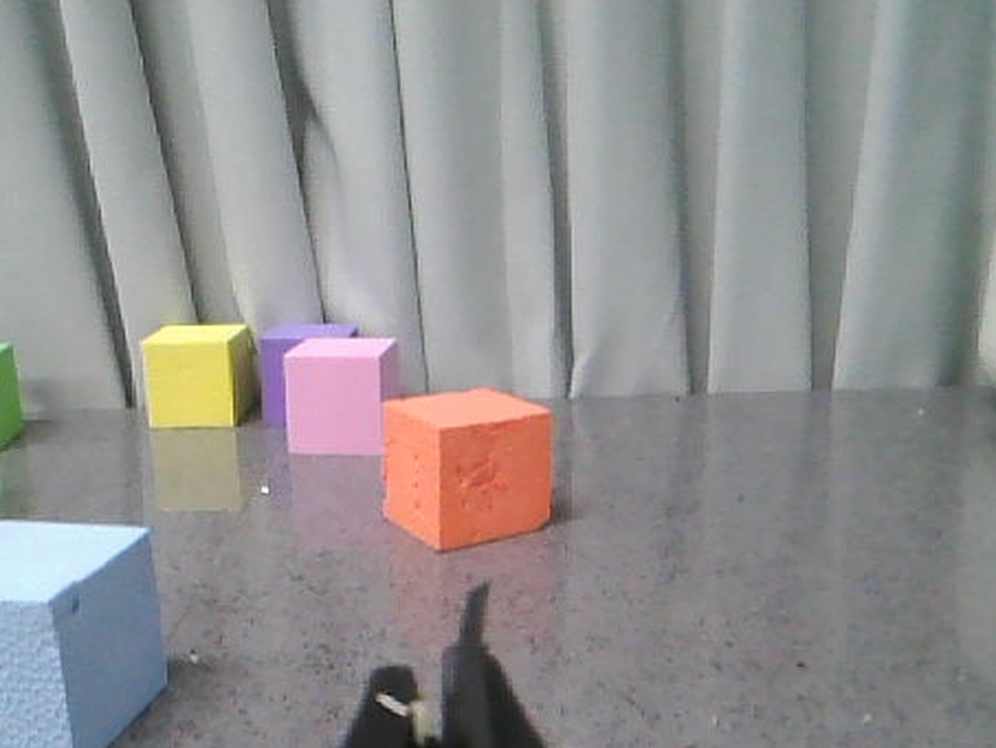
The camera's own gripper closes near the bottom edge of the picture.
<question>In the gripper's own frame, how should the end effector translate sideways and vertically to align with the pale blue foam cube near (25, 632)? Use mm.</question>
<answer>It's 122 mm left and 96 mm down in the gripper's frame.</answer>
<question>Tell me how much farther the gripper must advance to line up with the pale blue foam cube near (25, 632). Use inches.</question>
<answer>I'd say 7.4 in.</answer>
